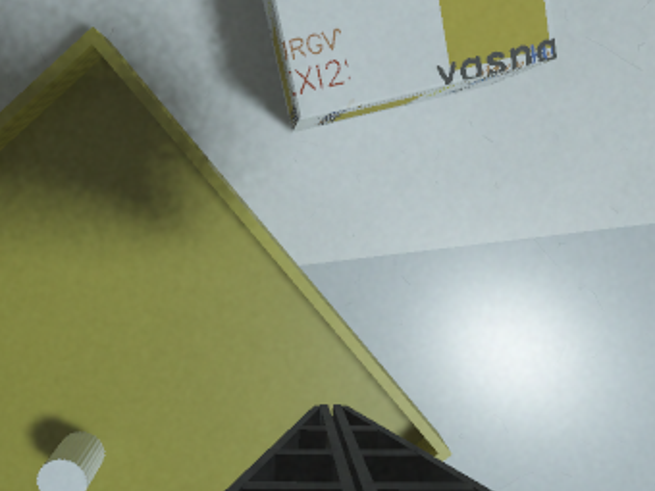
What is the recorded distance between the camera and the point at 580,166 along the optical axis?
21.5 centimetres

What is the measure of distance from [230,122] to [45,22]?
0.072 metres

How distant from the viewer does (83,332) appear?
200 mm

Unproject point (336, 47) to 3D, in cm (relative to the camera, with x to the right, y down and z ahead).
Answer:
(0.2, -5.3, 15.2)

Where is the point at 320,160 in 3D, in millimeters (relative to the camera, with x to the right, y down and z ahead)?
(-3, -31, 204)

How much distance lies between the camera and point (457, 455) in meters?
0.226

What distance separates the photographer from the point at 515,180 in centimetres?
21.3

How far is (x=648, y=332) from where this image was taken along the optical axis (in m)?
0.227

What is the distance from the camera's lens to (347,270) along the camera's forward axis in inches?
8.32

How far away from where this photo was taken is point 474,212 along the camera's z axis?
0.698ft

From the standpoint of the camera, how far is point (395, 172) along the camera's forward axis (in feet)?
0.682
